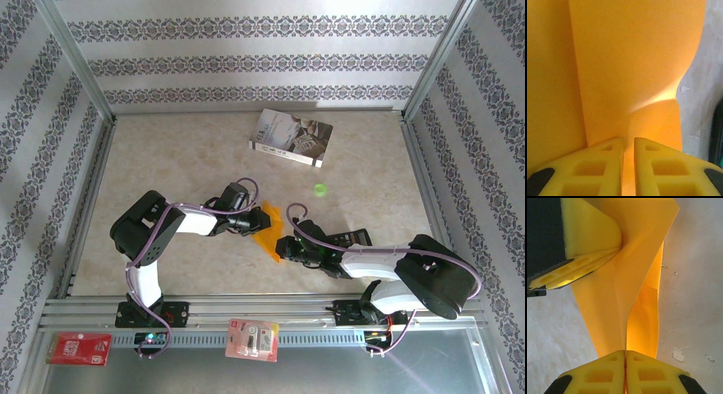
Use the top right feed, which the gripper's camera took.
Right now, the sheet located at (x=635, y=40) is 4.9 cm from the gripper tips.
